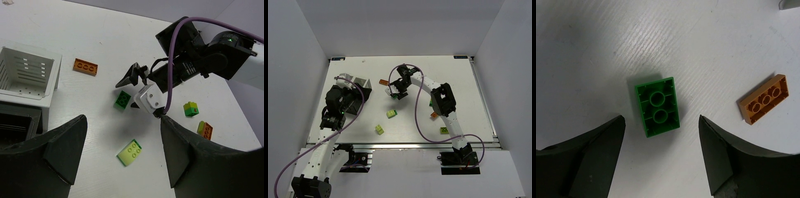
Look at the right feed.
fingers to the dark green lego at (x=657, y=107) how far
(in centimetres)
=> Approximately 1.6 cm.
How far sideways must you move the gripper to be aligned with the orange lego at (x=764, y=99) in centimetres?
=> Right by 12.5 cm.
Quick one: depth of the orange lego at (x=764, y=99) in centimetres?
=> Approximately 19.9 cm.
